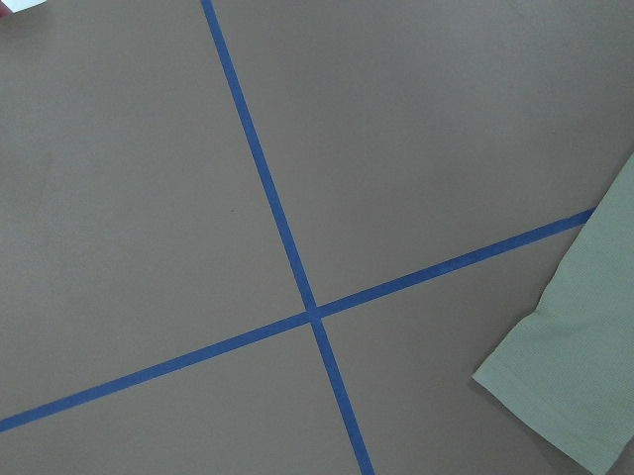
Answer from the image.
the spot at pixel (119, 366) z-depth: 40 centimetres
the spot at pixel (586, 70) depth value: 42 centimetres
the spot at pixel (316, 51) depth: 44 centimetres
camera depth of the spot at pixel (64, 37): 46 centimetres
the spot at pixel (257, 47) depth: 45 centimetres
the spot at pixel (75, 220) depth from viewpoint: 43 centimetres
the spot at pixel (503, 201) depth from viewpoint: 40 centimetres
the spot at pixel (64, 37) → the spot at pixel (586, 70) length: 51 centimetres
